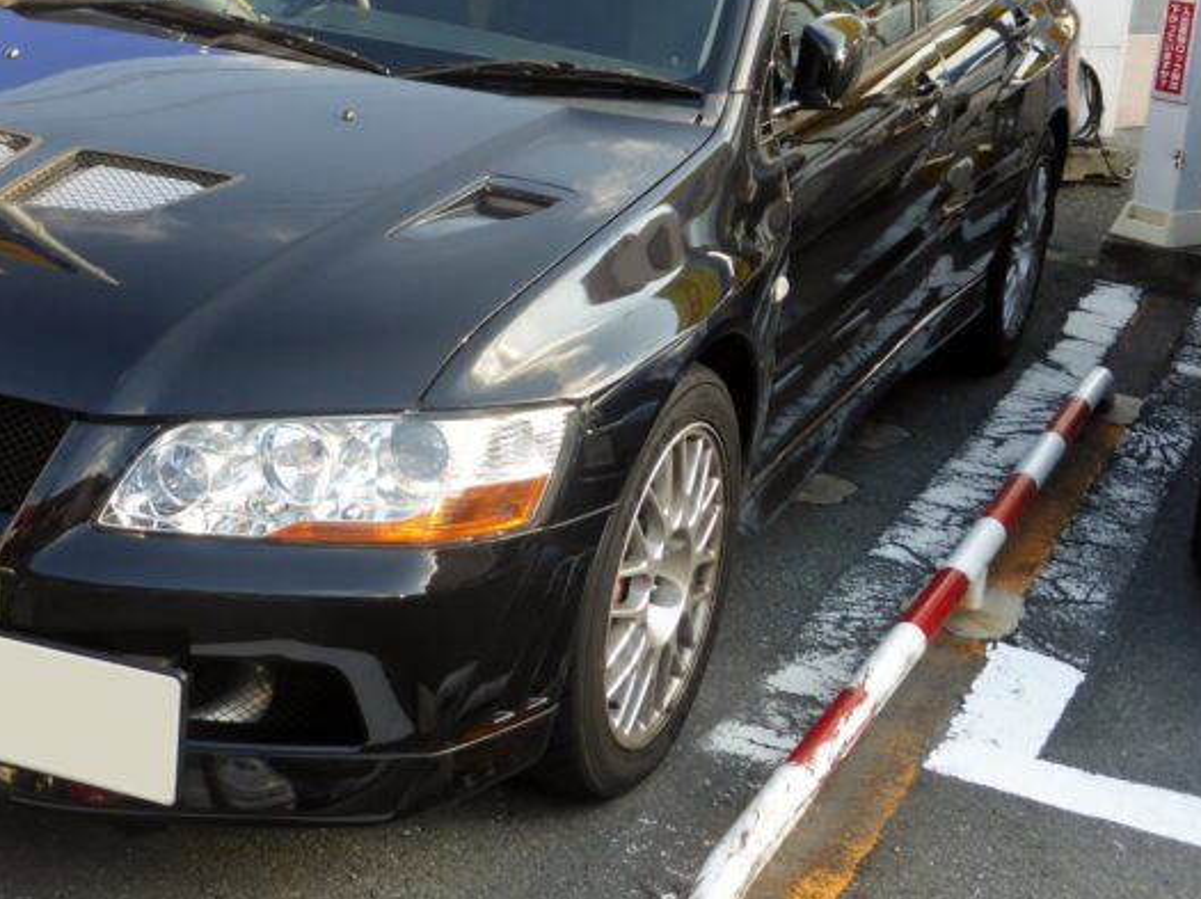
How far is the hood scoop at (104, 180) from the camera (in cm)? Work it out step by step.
Edge pixels: (5, 198), (230, 178)
Physical size ≈ 30.2 cm
Size in the image = √((230 - 5)² + (198 - 178)²) = 226 px
Focal length ≈ 2030 px
Distance = focal length × physical size / size in the image = 2030 × 30.2 / 226 = 271.3 cm
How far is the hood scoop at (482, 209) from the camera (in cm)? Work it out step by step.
Edge pixels: (401, 225), (564, 197)
Physical size ≈ 21.3 cm
Size in the image = √((564 - 401)² + (225 - 197)²) = 165 px
Distance = focal length × physical size / size in the image = 2030 × 21.3 / 165 = 262.1 cm
